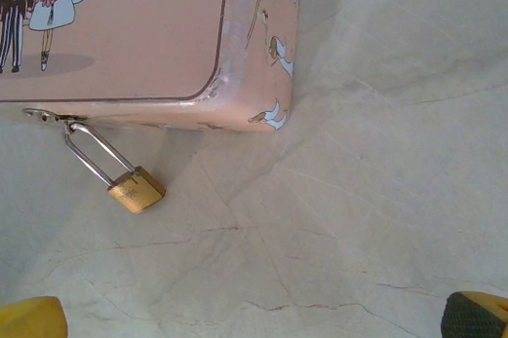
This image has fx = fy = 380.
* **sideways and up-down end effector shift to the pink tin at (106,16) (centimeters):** left by 7.0, then up by 5.9
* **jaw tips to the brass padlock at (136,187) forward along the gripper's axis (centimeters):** 15.2
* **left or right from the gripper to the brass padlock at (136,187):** left
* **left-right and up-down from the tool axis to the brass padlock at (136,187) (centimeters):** left by 7.5, then down by 4.7
